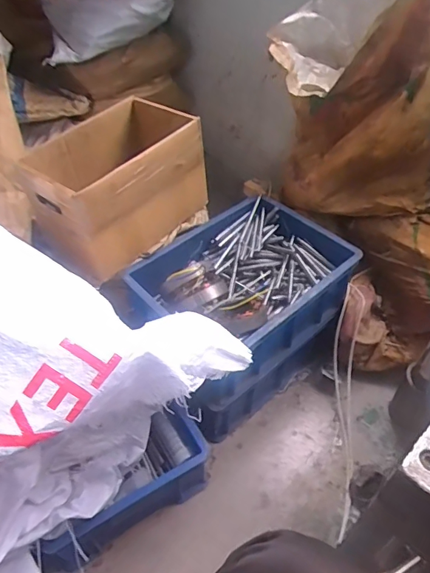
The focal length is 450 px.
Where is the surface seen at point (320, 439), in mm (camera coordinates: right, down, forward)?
(223, 325, 965)

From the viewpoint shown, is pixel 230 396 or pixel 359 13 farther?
pixel 359 13

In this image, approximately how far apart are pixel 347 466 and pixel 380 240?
1.621 ft

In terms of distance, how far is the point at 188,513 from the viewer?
86.4 centimetres

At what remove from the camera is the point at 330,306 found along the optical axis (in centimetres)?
97.9

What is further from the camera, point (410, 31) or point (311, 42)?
point (311, 42)

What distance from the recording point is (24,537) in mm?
618

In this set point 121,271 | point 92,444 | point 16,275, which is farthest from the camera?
point 121,271

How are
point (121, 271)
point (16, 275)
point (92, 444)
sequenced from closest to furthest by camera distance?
point (92, 444)
point (16, 275)
point (121, 271)

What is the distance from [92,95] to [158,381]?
1.091m

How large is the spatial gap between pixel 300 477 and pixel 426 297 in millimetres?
453

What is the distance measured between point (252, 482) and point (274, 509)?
61mm

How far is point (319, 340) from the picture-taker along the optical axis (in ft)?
3.492

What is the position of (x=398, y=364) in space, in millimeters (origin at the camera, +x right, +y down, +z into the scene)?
(408, 173, 1011)

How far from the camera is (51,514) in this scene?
0.655 m

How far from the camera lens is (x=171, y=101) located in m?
1.494

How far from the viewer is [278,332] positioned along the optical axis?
0.833 meters

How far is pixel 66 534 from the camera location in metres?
0.692

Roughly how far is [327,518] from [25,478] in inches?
21.87

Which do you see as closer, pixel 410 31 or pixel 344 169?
pixel 410 31

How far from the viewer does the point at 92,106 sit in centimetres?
140.7

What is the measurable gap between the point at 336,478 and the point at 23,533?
0.583m

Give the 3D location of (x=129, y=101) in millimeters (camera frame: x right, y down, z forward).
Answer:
(-187, -405, 996)
